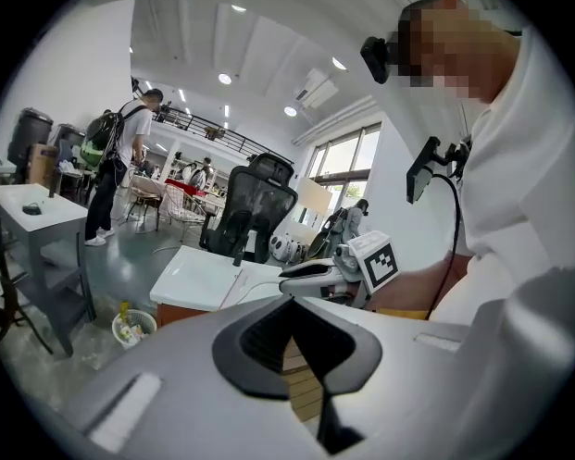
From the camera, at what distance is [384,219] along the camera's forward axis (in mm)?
2156

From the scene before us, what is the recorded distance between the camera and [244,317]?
0.07 meters

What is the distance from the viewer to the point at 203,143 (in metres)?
4.37

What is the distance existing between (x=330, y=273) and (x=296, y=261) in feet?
8.40

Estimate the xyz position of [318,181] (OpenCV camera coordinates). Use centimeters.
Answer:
(103.8, -164.5, 455.3)

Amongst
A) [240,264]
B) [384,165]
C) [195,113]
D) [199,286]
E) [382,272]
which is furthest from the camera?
[195,113]

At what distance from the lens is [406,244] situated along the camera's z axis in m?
1.74

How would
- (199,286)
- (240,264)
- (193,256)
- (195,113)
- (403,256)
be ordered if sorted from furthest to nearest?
(195,113)
(403,256)
(240,264)
(193,256)
(199,286)

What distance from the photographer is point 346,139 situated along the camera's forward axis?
3944 mm

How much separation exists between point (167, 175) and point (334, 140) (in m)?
6.29

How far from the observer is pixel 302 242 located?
10.844 feet

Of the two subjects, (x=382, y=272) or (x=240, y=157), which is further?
(x=240, y=157)

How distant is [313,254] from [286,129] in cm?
568.0

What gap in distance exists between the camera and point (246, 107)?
419.1 cm

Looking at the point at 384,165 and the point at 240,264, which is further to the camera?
the point at 384,165

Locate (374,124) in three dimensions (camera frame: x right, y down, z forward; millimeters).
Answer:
(2521, -3074, 3074)

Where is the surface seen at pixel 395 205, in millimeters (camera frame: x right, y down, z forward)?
(1861, -412, 2028)

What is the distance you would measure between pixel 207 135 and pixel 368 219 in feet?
20.27

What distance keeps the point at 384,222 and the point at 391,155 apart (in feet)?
4.87

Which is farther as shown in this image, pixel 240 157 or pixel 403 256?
pixel 240 157

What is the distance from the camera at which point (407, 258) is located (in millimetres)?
1659

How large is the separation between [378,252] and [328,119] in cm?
533.7

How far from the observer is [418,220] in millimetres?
1643
